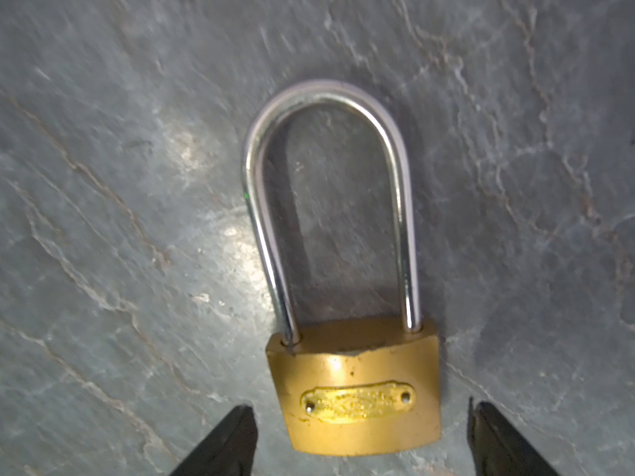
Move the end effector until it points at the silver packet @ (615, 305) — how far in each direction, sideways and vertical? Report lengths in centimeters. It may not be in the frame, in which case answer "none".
none
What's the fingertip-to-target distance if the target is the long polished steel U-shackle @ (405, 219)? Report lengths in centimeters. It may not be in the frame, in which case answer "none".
6.3 centimeters
